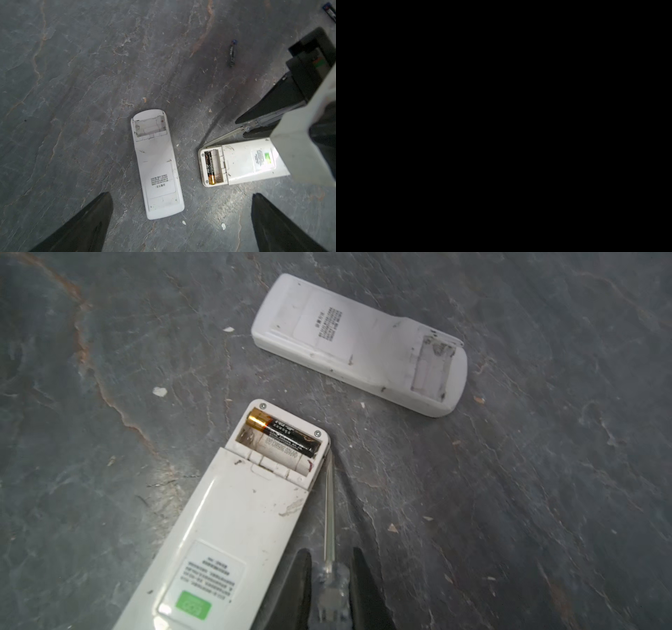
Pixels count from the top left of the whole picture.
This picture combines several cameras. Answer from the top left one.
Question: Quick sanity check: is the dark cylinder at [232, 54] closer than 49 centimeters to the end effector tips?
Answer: yes

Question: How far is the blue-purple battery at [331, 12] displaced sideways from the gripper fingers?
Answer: The horizontal offset in the image from the tool tip to the blue-purple battery at [331, 12] is 29.2 centimeters to the right.

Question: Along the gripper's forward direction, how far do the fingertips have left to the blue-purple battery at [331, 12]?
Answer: Looking down the gripper's axis, the fingertips are behind the blue-purple battery at [331, 12] by 26.1 centimeters.

